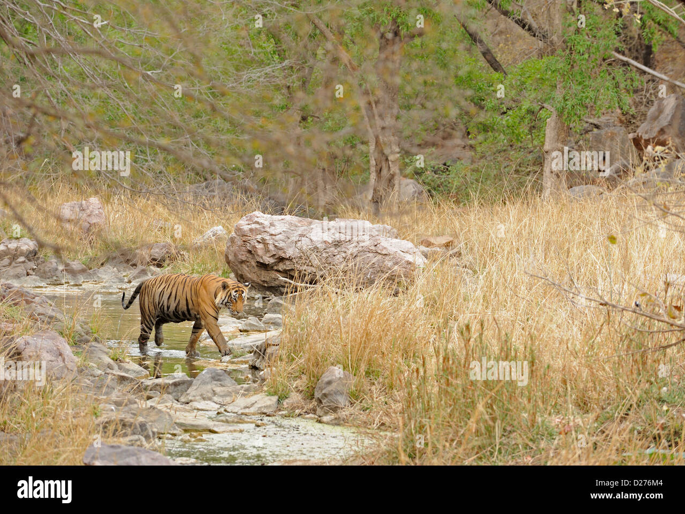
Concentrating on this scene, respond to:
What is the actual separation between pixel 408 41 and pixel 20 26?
11311mm

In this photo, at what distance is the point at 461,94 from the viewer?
111 feet

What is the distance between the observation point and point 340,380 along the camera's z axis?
1045 cm

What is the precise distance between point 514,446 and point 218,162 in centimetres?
398

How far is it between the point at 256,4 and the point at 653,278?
9571 millimetres

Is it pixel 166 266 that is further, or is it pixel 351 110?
pixel 351 110

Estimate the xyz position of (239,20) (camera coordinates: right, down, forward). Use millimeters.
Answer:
(-1139, -2618, 16170)

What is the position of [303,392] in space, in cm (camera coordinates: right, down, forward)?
(-30, 103, 1109)

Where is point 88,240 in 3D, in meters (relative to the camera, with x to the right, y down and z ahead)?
(-4.62, -0.30, 26.52)

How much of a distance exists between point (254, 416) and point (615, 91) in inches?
698

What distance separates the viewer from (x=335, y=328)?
38.1 ft

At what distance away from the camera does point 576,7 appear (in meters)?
26.5

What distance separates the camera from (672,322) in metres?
8.13

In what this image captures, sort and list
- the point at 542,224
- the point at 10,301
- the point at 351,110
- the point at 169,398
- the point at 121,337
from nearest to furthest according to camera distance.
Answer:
the point at 169,398 < the point at 10,301 < the point at 121,337 < the point at 542,224 < the point at 351,110

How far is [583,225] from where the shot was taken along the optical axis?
17.6m

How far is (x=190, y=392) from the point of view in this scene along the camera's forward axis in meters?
11.2

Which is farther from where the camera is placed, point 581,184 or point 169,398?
point 581,184

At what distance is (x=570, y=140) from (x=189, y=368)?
24.8 m

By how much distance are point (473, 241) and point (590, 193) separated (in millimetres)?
5646

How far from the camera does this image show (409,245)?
62.8 feet

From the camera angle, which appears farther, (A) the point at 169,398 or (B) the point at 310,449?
(A) the point at 169,398

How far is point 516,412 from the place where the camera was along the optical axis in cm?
784

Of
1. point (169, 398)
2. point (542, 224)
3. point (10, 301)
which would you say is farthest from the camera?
point (542, 224)
